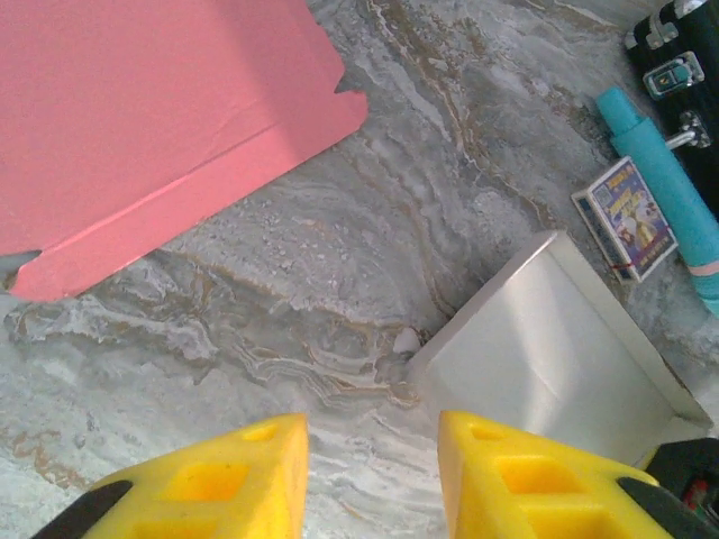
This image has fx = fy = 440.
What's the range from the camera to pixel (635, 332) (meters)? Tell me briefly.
Roughly 0.326 meters from the viewpoint.
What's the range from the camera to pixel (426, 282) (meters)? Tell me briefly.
Roughly 0.307 meters from the viewpoint.
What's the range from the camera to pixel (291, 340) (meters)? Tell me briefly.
Roughly 0.272 meters from the viewpoint.
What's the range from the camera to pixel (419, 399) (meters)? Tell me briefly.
Roughly 0.298 meters from the viewpoint.
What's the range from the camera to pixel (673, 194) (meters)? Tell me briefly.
Roughly 0.358 meters from the viewpoint.
